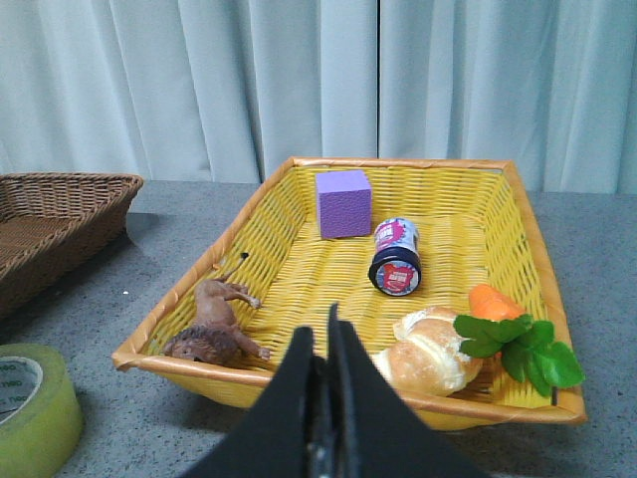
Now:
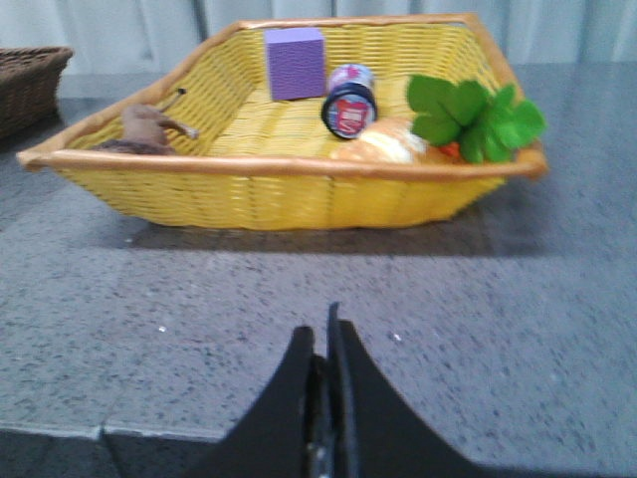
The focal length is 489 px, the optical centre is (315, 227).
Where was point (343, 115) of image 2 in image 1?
[390, 276]
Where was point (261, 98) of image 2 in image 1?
[311, 233]
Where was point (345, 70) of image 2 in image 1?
[391, 225]
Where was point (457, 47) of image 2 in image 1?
[496, 193]
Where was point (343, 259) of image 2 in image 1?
hidden
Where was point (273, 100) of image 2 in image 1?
[322, 238]
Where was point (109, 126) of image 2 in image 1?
[184, 301]
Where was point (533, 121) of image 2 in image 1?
[572, 369]
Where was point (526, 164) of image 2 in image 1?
[566, 415]
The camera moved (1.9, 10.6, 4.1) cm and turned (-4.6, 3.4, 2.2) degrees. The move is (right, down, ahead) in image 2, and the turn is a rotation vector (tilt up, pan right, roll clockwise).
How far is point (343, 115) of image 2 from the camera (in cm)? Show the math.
In image 1: (390, 276)
Lens distortion: small
With the camera's turn undone = (390, 276) rotated by (4.6, -3.4, -2.2) degrees = (361, 234)
Shift in y = 234 - 115 = 119 px
Pixels from centre = 234 - 227 = 7 px
Depth = (focal length · move down - pixels from centre · move ahead) / shift = (489 · 10.6 - 7 · 4.1) / 119 = (5183.4 - 28.7) / 119 = 5154.7 / 119 = 43.3 cm
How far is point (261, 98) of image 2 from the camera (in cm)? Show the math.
In image 1: (311, 233)
Lens distortion: small
With the camera's turn undone = (311, 233) rotated by (4.6, -3.4, -2.2) degrees = (281, 194)
Shift in y = 194 - 98 = 96 px
Pixels from centre = 194 - 227 = -33 px
Depth = (focal length · move down - pixels from centre · move ahead) / shift = (489 · 10.6 - (-33) · 4.1) / 96 = (5183.4 - (-135.3)) / 96 = 5318.7 / 96 = 55.4 cm
